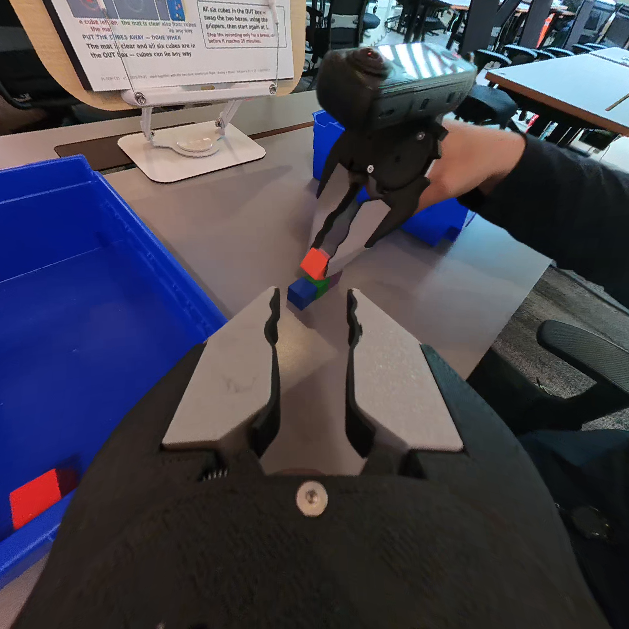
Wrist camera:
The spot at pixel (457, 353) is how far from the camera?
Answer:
about 12.9in
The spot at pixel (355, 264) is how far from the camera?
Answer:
about 15.4in
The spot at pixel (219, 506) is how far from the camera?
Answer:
about 1.9in
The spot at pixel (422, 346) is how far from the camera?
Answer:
about 3.7in
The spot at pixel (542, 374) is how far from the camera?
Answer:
about 48.6in
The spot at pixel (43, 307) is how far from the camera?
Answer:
about 11.0in
